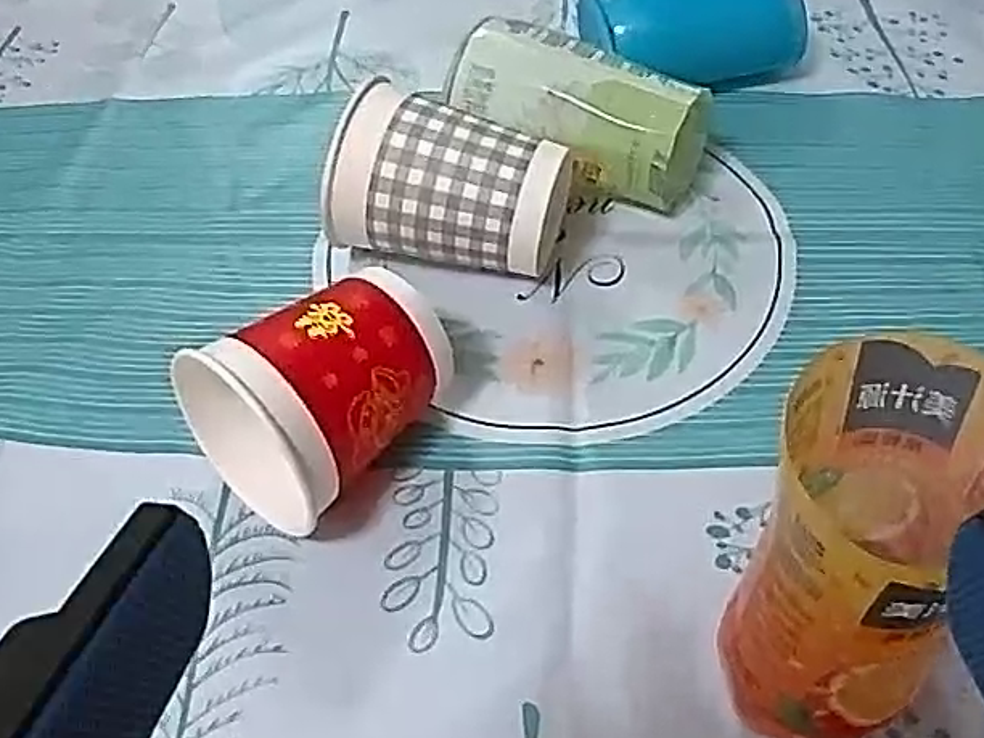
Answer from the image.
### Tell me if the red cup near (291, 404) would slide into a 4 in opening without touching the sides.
Yes

